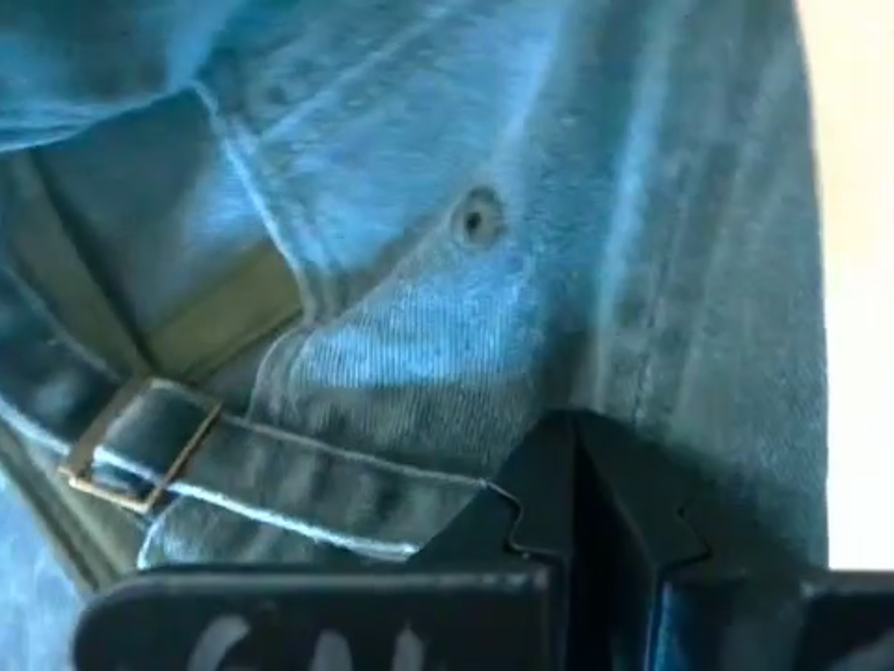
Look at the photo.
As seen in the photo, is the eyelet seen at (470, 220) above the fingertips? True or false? True.
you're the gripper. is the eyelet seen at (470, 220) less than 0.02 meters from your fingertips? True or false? False.
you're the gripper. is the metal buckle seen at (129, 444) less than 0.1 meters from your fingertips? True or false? True.
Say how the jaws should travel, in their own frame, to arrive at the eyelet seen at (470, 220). 0.020 meters left, 0.039 meters up, 0.007 meters forward.
